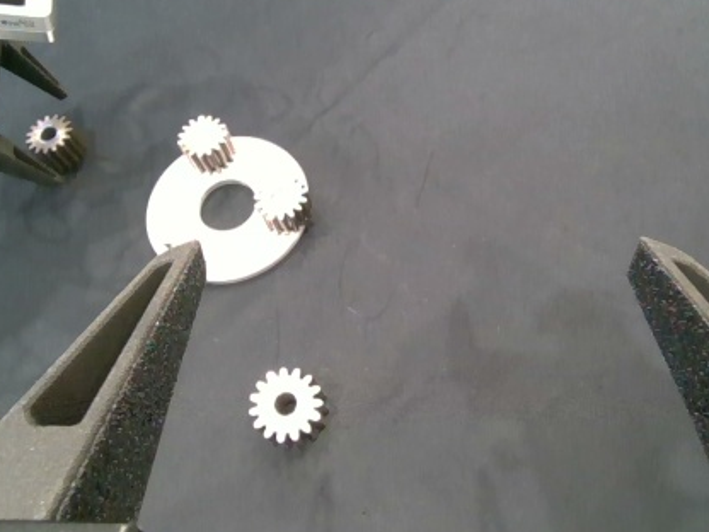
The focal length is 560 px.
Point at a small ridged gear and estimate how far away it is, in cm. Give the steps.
Position in the image: (207, 145)
Endpoints: (189, 121), (226, 164)
Size in pixels = √((226 − 189)² + (164 − 121)²) = 57 px
Physical size ≈ 4.6 cm
Distance from the camera = focal length × physical size / size in pixels = 560 × 4.6 / 57 = 45.2 cm
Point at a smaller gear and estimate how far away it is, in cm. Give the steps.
Position in the image: (55, 142)
Endpoints: (43, 160), (74, 129)
Size in pixels = √((74 − 43)² + (160 − 129)²) = 44 px
Physical size ≈ 3.8 cm
Distance from the camera = focal length × physical size / size in pixels = 560 × 3.8 / 44 = 48.4 cm
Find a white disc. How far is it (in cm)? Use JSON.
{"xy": [247, 248], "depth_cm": 44.9}
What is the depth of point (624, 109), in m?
0.486
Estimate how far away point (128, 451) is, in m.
0.084
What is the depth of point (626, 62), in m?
0.506
